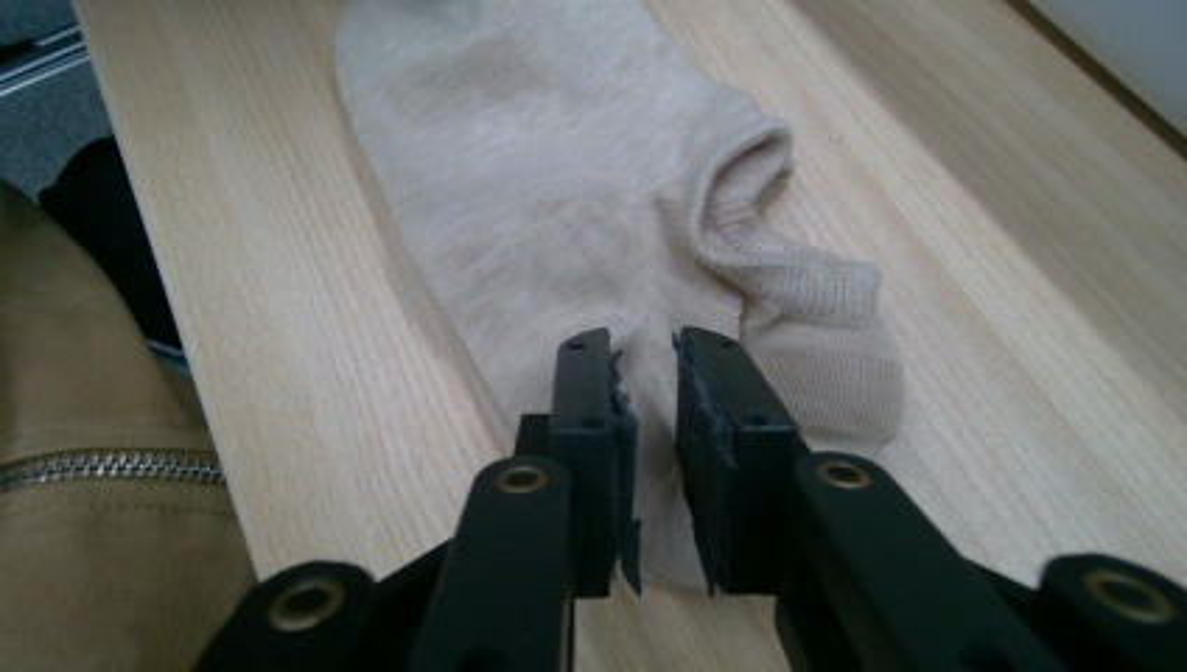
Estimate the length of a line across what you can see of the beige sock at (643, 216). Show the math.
Physical span ~ 8.5 cm
Endpoints: (460, 333), (783, 127)
Span in the image = sqrt((783 - 460)**2 + (333 - 127)**2) = 383 px
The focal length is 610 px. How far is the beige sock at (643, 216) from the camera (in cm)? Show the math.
Depth = focal length * physical span / span in the image = 610 * 8.5 / 383 = 13.5 cm
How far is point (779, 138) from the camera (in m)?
0.137
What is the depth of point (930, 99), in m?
0.148
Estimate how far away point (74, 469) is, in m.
0.153
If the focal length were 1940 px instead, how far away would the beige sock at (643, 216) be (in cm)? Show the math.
Depth = focal length * physical span / span in the image = 1940 * 8.5 / 383 = 43.1 cm
